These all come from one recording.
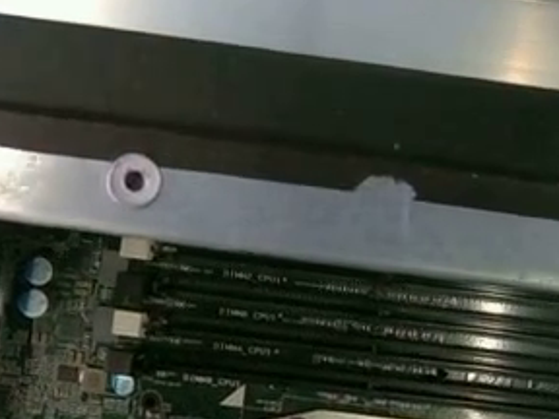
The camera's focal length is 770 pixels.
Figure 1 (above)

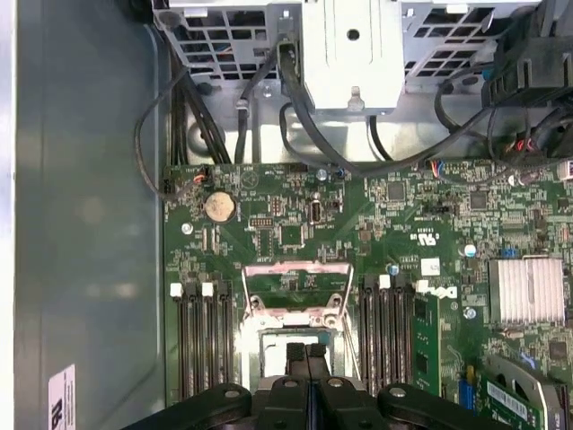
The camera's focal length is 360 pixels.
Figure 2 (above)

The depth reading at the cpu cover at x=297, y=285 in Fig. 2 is 24.5 centimeters.
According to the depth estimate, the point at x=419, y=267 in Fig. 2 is 24.7 centimeters from the camera.
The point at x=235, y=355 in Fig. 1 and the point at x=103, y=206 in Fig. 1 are 15.4 centimeters apart.
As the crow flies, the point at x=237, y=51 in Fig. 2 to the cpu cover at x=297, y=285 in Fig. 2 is 15.6 centimeters.
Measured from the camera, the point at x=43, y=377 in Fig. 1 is 21.2 centimeters away.
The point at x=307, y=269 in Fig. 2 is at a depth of 24.5 centimeters.
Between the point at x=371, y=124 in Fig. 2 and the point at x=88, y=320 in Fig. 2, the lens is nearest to the point at x=88, y=320 in Fig. 2.
